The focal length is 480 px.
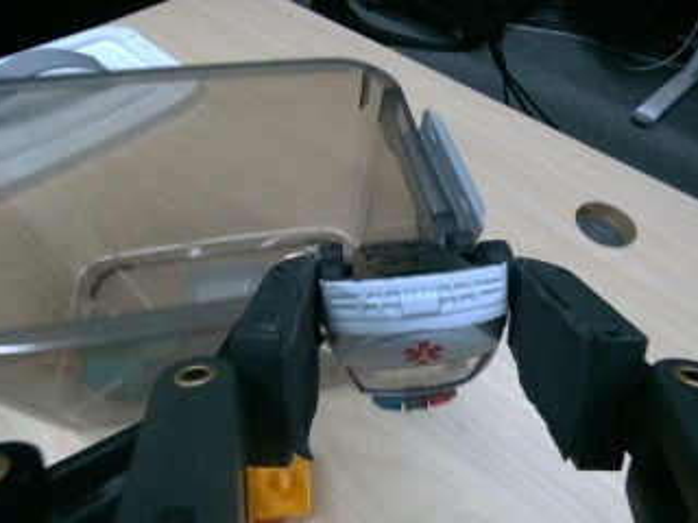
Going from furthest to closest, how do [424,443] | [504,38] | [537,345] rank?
[504,38] → [424,443] → [537,345]

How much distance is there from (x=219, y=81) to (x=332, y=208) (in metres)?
0.122

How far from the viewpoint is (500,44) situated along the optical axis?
171.7cm

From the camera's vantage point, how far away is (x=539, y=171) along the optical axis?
0.413 meters

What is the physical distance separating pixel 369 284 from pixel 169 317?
0.104m

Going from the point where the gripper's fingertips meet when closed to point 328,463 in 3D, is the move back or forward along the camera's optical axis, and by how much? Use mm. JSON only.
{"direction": "forward", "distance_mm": 152}

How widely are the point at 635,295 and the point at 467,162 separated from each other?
0.174 m

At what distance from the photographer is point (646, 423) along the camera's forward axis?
0.065 m

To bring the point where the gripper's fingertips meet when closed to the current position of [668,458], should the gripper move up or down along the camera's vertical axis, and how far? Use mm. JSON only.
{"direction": "down", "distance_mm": 18}

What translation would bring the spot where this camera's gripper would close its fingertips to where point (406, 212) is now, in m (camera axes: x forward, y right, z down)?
(0.127, 0.015, -0.031)

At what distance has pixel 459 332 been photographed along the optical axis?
0.298ft

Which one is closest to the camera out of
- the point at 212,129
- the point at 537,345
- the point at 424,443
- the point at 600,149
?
the point at 537,345

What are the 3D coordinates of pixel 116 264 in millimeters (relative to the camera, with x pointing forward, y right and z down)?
(342, -163, 2)

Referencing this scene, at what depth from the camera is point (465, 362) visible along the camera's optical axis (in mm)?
96

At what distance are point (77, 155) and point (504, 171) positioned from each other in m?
0.323

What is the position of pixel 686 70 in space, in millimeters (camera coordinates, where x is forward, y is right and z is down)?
(1571, 1170, -663)

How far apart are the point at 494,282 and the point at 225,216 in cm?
28.4

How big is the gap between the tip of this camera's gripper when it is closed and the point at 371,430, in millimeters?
187

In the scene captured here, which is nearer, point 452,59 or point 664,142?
point 664,142

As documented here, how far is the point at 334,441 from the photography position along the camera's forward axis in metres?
0.270

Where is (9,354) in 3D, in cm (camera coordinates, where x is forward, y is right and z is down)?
(16.0, -11.1, 3.0)

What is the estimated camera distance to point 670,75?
1.640 m

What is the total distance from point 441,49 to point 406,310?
179.2cm

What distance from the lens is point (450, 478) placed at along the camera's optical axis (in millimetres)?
259

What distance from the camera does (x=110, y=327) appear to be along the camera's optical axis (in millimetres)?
165

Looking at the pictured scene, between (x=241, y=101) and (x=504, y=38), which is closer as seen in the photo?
(x=241, y=101)

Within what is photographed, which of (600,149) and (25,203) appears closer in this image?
(25,203)
